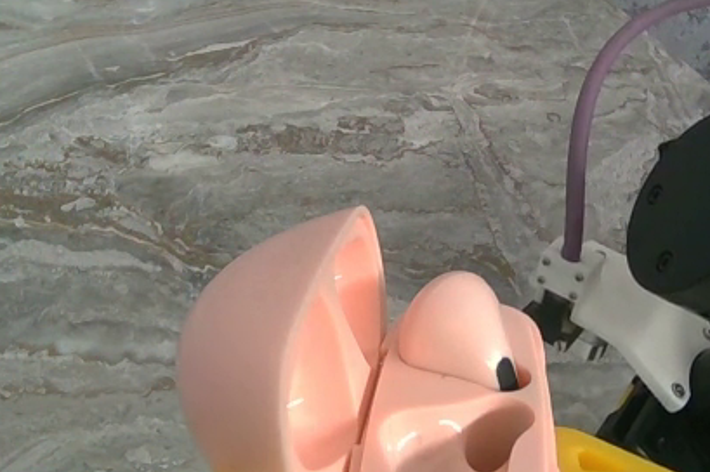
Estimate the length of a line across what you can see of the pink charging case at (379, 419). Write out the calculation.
True size ≈ 3.8 cm
Opposite edges: (186, 419), (551, 419)
Size in pixels = 551 − 186 = 365 px
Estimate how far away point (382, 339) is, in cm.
8.9
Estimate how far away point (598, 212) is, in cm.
49.8
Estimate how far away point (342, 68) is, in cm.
50.8
